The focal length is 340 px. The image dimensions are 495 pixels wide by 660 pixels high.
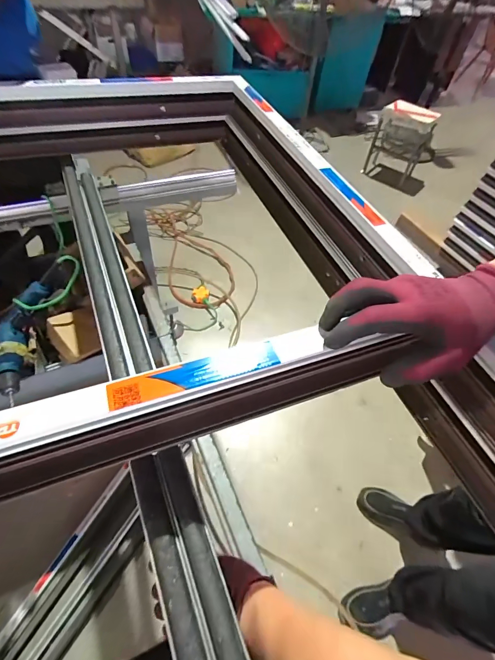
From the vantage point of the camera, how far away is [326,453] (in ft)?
4.163

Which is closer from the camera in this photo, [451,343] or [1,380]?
[451,343]

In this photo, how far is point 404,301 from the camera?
0.310 metres

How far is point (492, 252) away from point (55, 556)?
2.163 metres

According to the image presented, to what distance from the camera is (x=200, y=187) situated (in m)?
1.020

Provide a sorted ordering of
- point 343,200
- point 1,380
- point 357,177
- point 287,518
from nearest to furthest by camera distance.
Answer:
point 343,200 < point 1,380 < point 287,518 < point 357,177

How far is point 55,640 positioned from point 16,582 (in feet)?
0.684

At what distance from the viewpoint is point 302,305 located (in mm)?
1710

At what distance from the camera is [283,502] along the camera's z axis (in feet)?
3.768

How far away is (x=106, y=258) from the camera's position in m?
0.573

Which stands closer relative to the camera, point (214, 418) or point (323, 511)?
point (214, 418)

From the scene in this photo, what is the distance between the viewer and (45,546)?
3.523 feet

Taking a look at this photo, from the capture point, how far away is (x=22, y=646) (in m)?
0.892

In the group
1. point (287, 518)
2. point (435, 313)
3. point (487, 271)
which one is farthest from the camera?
point (287, 518)

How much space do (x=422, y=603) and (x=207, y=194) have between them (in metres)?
1.269

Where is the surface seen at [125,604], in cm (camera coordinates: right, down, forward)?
(-33.7, 75.6, 92.2)

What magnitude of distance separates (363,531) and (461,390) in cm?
95.5

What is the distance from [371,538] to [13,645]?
3.480ft

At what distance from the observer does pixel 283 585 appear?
0.913m

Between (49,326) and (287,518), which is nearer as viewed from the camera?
(49,326)

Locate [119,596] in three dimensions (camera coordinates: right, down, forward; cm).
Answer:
(-36.0, 75.0, 94.4)

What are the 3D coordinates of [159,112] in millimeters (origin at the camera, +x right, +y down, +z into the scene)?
(-207, -513, 788)

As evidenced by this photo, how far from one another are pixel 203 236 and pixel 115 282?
1478 millimetres
